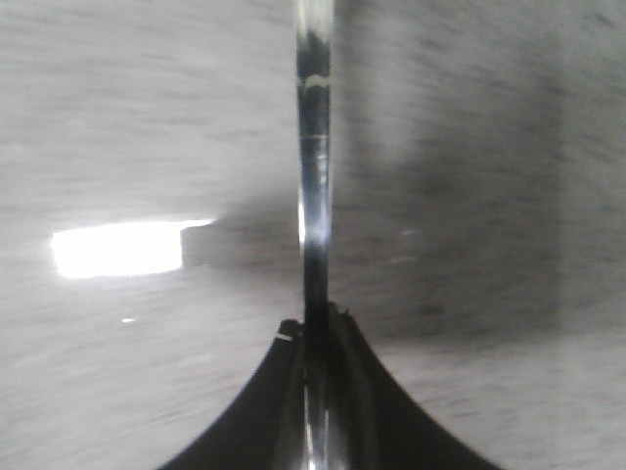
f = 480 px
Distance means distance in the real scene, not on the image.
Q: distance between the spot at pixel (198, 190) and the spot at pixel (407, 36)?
3.0 inches
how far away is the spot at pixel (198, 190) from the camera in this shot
5.8 inches
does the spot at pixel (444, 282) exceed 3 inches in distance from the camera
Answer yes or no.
yes
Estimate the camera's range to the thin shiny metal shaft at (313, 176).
4.3 inches
